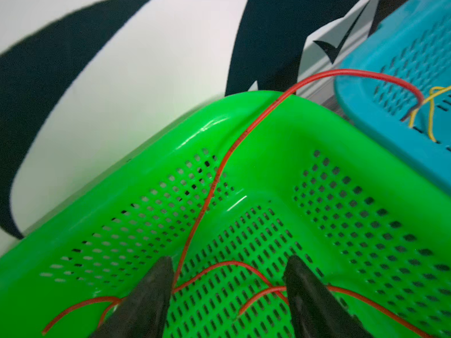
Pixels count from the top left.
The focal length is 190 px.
Q1. Moving the green basket at x=318, y=197 which way, right or left, would make it less off-centre in the picture?
A1. left

Q2. Where should a highlight box go to cover the green basket at x=318, y=197, left or right?
A2. right

